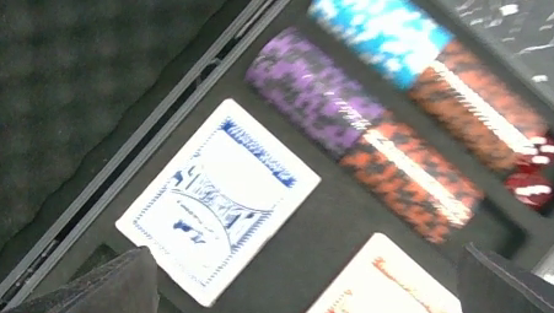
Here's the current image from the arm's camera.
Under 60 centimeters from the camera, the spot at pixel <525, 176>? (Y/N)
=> Y
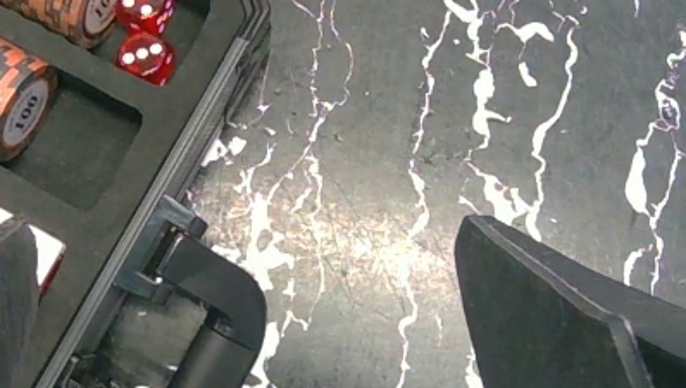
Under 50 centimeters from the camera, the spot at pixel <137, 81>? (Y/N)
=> Y
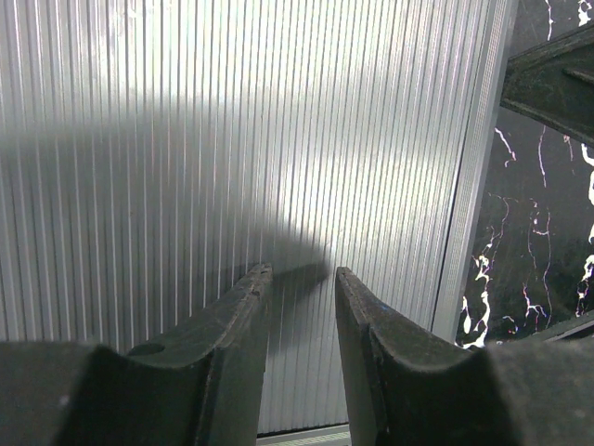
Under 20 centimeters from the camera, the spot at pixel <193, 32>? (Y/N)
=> Y
